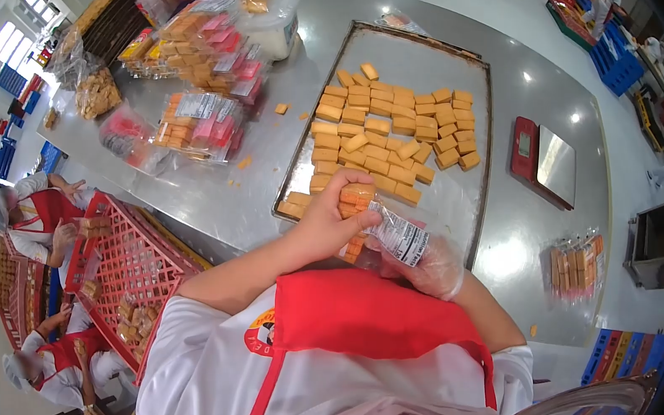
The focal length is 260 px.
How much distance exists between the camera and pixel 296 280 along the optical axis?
10.76 inches

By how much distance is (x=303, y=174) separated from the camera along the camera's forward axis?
387mm

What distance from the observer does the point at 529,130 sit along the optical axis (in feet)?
1.361

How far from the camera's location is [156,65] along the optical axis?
0.486 meters

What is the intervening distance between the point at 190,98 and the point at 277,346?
403 mm

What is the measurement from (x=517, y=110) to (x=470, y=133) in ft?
6.443

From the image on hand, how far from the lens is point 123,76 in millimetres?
550

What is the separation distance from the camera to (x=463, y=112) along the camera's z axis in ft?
1.309

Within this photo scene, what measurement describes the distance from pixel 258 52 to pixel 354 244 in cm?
37.7

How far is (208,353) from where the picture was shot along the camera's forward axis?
0.179m

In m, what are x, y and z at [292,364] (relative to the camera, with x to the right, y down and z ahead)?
(-0.031, 0.130, 0.182)

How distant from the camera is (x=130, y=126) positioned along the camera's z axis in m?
0.344

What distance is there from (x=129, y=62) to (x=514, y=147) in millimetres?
1006

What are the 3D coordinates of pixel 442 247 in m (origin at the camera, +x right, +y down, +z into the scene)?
(0.124, 0.044, 0.267)

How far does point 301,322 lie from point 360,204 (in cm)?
13.7

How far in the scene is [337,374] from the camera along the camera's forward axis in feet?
0.578

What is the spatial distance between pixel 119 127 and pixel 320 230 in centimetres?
42.0

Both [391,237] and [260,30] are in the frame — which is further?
[260,30]

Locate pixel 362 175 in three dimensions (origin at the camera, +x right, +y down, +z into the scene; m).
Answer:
(0.033, -0.035, 0.276)
